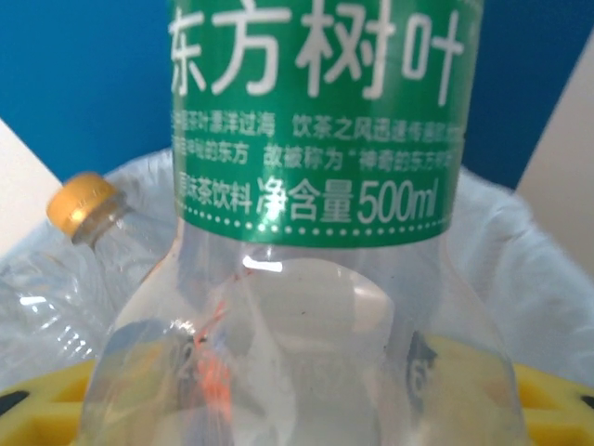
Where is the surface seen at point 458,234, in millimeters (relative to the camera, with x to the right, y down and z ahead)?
(71, 5, 158)

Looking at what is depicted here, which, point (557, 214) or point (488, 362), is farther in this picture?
point (557, 214)

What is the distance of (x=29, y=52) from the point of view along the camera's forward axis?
0.202 meters

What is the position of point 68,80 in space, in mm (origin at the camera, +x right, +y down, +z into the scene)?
(-137, -86, 218)

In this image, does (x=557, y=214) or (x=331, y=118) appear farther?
(x=557, y=214)

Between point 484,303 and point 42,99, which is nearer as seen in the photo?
point 484,303

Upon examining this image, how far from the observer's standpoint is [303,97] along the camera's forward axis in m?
0.067

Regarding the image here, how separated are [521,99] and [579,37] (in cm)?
4.3

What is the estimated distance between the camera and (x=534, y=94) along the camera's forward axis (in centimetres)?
19.6

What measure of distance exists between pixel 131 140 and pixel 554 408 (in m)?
0.273

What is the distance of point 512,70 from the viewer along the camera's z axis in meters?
0.203

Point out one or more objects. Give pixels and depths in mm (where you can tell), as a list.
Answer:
- gold-capped bottle (86, 212): 157 mm
- green label (311, 167)

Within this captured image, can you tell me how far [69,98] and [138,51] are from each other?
0.173ft

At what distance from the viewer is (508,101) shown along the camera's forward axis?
8.46 inches

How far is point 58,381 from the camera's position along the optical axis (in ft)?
0.219

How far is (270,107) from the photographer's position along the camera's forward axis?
0.068 m

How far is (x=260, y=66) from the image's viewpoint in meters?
0.067

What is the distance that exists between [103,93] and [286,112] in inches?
8.34
